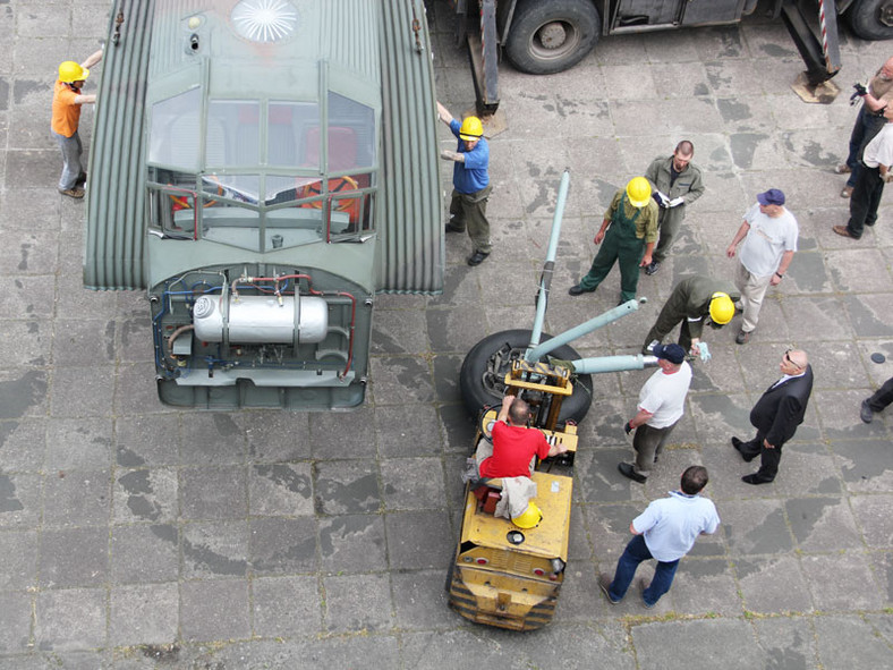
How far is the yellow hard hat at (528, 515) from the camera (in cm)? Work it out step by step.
Endpoints: (517, 527), (538, 507)
True span ≈ 21.8 cm
Span in pixels = √((538 - 517)² + (527 - 507)²) = 29 px
Focal length ≈ 1100 px
Distance from the camera = focal length × true span / span in pixels = 1100 × 21.8 / 29 = 826.9 cm
